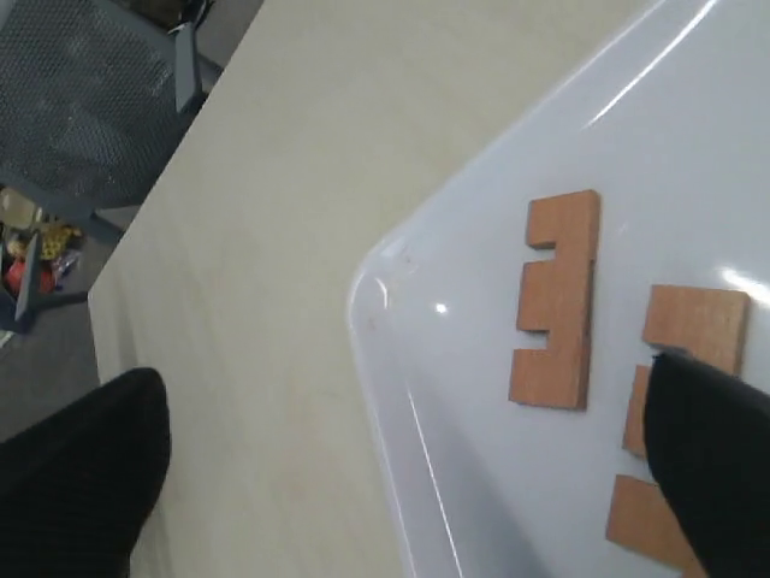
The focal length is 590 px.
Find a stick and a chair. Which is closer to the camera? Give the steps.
Stick: pixel (556, 301), depth ≈ 20.3 cm
Chair: pixel (96, 96), depth ≈ 89.9 cm
Depths: 20.3 < 89.9
Closer: stick
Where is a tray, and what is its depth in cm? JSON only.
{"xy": [674, 145], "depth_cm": 19.7}
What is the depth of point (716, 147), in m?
0.187
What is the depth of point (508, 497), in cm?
19.6
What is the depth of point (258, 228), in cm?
36.3
